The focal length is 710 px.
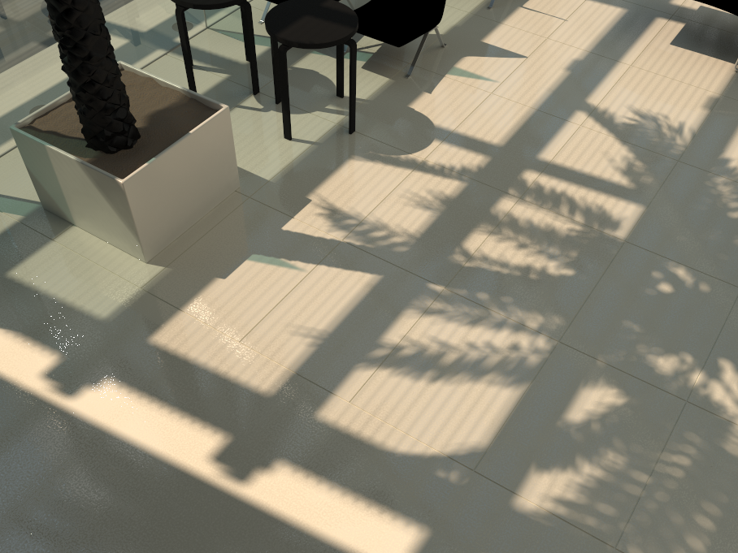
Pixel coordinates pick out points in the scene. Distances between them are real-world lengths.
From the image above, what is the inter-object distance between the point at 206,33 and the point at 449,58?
2239 mm

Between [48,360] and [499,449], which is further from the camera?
[48,360]

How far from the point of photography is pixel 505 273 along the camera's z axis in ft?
16.1

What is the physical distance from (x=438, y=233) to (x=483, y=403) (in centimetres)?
149

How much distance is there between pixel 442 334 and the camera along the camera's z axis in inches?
176

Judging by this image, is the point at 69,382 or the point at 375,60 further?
the point at 375,60

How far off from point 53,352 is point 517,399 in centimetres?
281

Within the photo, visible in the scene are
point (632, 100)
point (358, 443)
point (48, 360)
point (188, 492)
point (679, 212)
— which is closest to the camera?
point (188, 492)

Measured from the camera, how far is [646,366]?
4338mm

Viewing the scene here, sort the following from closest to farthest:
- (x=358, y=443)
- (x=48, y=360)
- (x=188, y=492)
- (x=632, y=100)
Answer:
(x=188, y=492), (x=358, y=443), (x=48, y=360), (x=632, y=100)

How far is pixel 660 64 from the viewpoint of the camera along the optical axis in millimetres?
6902

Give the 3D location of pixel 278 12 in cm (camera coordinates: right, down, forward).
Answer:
(-67, -190, 568)

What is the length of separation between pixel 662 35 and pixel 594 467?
197 inches

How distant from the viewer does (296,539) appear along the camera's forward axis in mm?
3431

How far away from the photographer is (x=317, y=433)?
391 centimetres

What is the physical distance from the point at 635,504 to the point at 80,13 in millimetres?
3969

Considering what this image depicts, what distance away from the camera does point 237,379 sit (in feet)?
13.7

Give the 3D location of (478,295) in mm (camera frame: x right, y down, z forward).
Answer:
(719, 127, 4737)

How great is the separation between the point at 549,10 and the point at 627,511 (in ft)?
18.0

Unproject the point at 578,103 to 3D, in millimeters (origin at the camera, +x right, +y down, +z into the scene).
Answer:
(1765, -1426, 6407)

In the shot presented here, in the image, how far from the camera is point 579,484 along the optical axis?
3723mm

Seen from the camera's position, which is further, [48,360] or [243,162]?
[243,162]

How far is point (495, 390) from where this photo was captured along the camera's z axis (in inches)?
164
